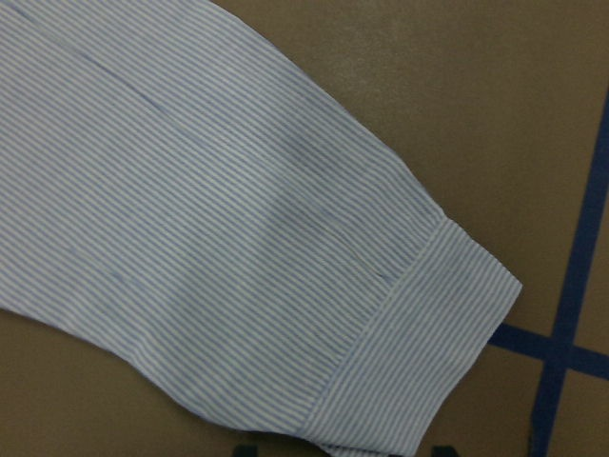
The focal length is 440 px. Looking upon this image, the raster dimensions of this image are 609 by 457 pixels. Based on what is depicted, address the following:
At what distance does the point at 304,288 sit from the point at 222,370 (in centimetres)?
4.5

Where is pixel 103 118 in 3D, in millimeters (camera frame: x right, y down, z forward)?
(-84, -45, 183)

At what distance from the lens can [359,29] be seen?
19.3 cm

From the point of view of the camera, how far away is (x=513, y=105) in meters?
0.193

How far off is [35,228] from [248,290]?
0.293 feet

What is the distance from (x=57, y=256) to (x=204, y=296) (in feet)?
0.198

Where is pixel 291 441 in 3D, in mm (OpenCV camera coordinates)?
(-6, 84, 173)

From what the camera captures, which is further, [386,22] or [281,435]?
[386,22]

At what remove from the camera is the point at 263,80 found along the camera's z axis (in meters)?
0.188

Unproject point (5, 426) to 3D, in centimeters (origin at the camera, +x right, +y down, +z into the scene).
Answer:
(-11.6, 7.7, 16.8)

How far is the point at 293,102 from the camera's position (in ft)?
0.616

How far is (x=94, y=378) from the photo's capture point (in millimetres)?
172

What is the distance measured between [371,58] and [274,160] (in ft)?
0.203

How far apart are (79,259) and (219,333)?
0.063 meters

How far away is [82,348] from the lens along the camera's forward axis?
0.567 ft

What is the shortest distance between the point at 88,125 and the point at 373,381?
15.7 cm

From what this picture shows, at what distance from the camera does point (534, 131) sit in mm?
193

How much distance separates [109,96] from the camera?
184mm

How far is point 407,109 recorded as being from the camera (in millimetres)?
190

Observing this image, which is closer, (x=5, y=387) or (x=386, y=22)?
(x=5, y=387)
